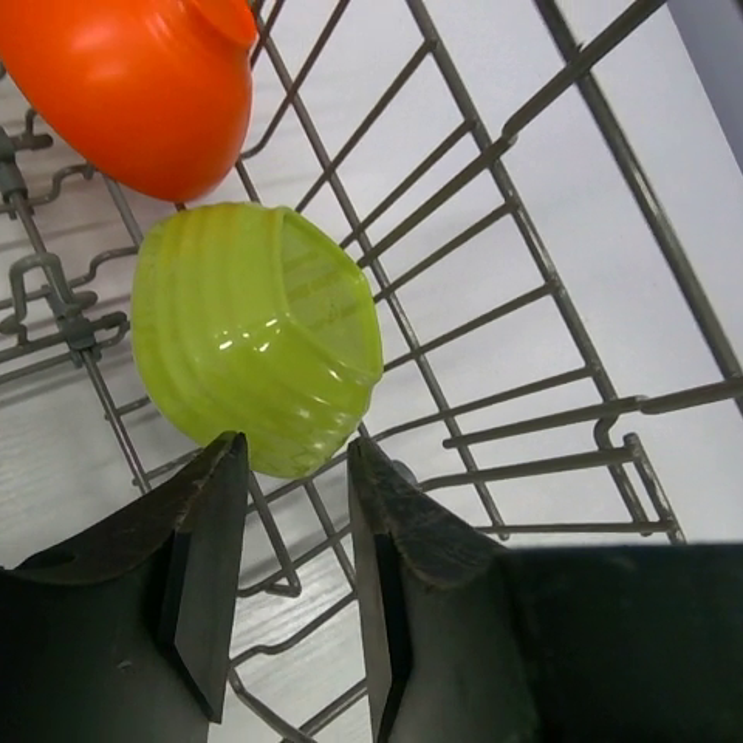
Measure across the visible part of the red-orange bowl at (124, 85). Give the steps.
Physical size ~ 7.7 cm
Opposite edges: (30, 102), (251, 102)
Size in pixels = 251 - 30 = 221 px
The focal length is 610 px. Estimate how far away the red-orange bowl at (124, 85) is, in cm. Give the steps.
Depth = focal length * physical size / size in pixels = 610 * 7.7 / 221 = 21.3 cm
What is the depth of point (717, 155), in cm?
56.2
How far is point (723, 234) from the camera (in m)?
0.538
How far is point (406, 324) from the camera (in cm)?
26.3
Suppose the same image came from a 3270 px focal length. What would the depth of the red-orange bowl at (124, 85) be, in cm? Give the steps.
Depth = focal length * physical size / size in pixels = 3270 * 7.7 / 221 = 113.9 cm
